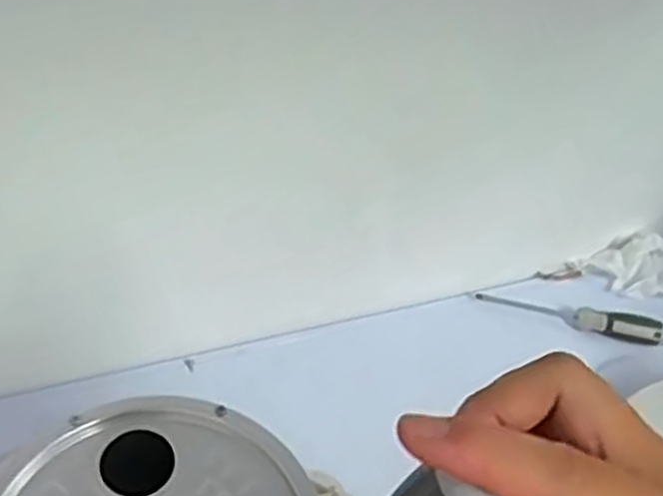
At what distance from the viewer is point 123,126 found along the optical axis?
2.647ft

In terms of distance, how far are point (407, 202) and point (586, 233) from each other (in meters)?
0.202

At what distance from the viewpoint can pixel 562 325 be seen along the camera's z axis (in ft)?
2.645

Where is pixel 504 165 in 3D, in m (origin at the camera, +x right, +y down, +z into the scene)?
(0.185, -0.088, 0.854)

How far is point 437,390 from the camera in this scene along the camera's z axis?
2.745 feet

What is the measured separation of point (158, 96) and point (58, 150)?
11.5 cm

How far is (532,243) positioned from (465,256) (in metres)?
0.074

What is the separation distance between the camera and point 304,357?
84.4cm

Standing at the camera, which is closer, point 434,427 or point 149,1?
point 434,427

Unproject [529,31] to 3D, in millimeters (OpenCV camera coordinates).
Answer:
(193, -212, 784)

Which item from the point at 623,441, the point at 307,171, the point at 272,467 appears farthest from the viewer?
the point at 307,171

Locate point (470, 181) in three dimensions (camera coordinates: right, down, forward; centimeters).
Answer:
(14.8, -7.1, 85.1)

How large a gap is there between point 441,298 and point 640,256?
225 millimetres

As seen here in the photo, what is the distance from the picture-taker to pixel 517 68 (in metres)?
0.799

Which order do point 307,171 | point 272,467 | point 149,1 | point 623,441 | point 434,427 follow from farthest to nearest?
point 307,171 → point 149,1 → point 272,467 → point 623,441 → point 434,427

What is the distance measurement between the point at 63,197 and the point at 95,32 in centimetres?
17.0

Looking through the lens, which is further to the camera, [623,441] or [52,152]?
[52,152]

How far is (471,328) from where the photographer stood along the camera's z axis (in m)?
0.831

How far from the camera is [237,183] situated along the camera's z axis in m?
0.852

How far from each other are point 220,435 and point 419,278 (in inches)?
17.40

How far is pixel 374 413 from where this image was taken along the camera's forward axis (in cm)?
83.4

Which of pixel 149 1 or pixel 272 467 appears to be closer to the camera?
pixel 272 467

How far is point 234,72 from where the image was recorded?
80.7cm
